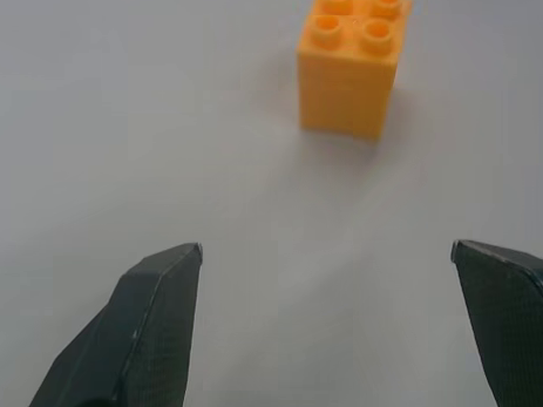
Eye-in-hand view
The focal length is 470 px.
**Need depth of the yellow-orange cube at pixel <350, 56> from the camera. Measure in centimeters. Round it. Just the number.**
14

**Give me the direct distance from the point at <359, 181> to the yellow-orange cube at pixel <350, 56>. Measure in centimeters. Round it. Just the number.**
4

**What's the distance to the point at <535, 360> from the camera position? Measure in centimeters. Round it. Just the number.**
7

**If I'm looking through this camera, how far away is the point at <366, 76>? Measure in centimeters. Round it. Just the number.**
15

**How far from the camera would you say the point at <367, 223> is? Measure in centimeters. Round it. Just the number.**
15

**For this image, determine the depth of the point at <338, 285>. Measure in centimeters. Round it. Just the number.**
13

